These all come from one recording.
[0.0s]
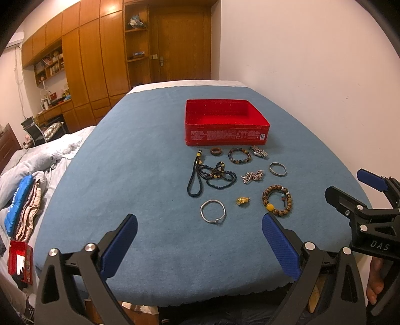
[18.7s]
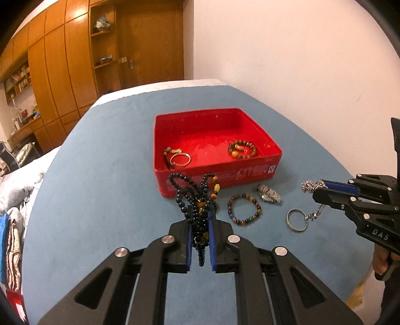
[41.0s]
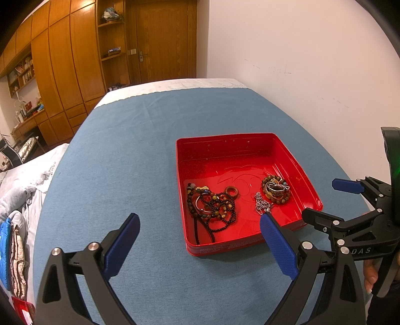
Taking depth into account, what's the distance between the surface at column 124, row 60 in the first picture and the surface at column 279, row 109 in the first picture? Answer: About 207.6 centimeters
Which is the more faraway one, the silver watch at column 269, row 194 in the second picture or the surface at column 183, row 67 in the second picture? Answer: The surface at column 183, row 67 in the second picture
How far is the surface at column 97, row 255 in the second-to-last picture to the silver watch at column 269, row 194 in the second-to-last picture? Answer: About 32.9 centimeters
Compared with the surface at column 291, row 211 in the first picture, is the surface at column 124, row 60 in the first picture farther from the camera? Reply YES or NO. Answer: YES
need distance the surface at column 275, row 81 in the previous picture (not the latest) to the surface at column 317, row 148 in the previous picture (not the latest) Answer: About 44.1 centimeters
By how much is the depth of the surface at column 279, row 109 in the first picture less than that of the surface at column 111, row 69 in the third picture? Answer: 78.5 centimeters
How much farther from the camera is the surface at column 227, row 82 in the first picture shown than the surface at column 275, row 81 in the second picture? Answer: 55.9 centimeters
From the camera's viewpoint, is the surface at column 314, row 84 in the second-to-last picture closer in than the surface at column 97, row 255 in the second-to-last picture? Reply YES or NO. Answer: NO
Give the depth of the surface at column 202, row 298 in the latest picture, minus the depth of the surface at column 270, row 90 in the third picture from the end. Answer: -71.9 centimeters
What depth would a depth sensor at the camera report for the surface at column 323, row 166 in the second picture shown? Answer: About 34.8 centimeters
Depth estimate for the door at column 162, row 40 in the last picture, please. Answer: About 163.2 centimeters
